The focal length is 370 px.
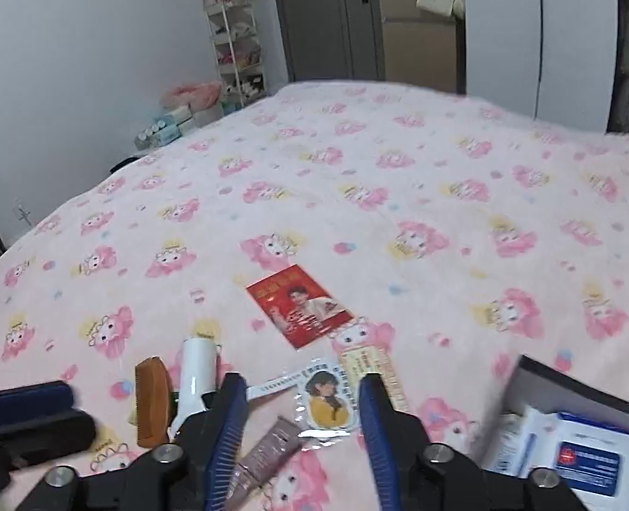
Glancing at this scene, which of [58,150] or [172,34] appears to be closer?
[58,150]

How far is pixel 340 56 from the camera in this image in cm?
245.4

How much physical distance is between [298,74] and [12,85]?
2097 mm

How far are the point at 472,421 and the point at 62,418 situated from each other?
359 millimetres

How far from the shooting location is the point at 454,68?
5.552ft

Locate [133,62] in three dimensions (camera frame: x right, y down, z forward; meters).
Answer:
(-1.059, -1.181, 1.811)

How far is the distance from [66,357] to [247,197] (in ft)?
1.441

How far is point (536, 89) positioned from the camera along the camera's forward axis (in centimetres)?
144.5

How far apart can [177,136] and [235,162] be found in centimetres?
134.7

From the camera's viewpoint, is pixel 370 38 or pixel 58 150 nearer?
pixel 58 150

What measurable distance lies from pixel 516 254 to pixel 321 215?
1.083 feet

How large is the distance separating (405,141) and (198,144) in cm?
56.4

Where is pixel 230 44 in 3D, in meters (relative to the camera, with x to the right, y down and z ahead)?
(-0.539, -1.423, 2.148)

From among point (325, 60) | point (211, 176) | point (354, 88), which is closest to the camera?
point (211, 176)

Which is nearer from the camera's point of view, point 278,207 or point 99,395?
point 99,395

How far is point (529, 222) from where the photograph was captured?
1.860 feet

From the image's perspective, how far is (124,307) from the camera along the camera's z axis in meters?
0.500

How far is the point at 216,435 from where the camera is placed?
8.3cm

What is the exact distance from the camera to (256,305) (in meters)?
0.490

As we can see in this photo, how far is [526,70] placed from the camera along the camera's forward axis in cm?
142.2

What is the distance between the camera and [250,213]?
2.171 feet

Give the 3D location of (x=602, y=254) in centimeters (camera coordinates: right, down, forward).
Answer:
(49.0, -1.4, 49.0)

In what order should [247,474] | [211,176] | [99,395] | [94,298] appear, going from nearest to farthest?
[247,474]
[99,395]
[94,298]
[211,176]
